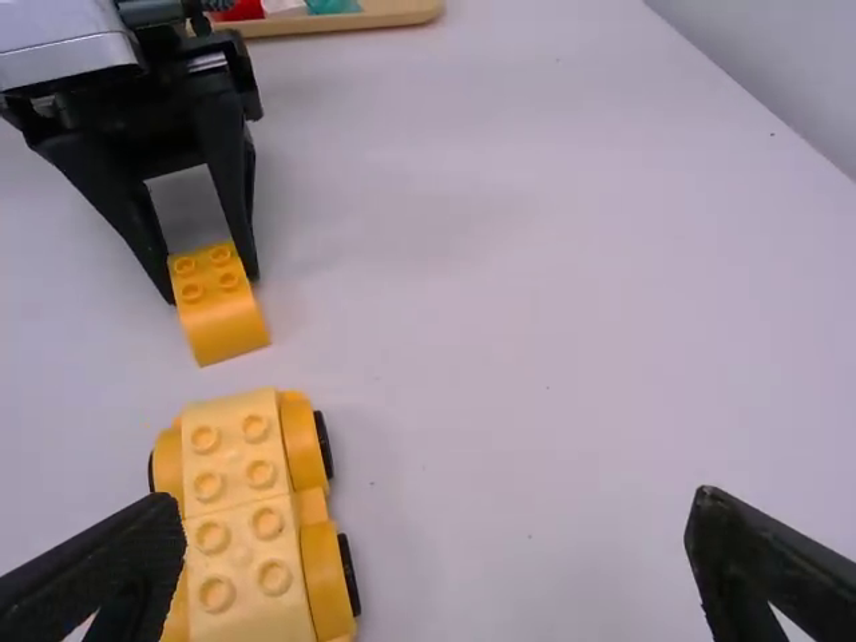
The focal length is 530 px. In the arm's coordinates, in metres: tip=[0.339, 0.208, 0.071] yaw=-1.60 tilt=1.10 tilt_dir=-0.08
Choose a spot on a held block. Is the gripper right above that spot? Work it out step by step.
Held block: at (217, 305)
Going straight down, the gripper lands at: (408, 616)
Gap right in the image ≈ -0.086 m
Gap up in the image ≈ 0.117 m
Image right, in the arm's axes = (cos(yaw), sin(yaw)) = (cos(-1.60), sin(-1.60)) = (-0.029, -1.000)
Image up, in the arm's axes = (-sin(yaw), cos(yaw)) = (1.000, -0.029)
Move = gap right × image right + gap up × image up = -0.086 × (-0.029, -1.000) + 0.117 × (1.000, -0.029) = (0.119, 0.083) m
Goal = tip + move = (0.339, 0.208) + (0.119, 0.083) = (0.458, 0.291) m
Length of the move = √(0.119² + 0.083²) = 0.145 m
Lined up (within 0.02 m)? 0.145 ≥ 0.02, so no
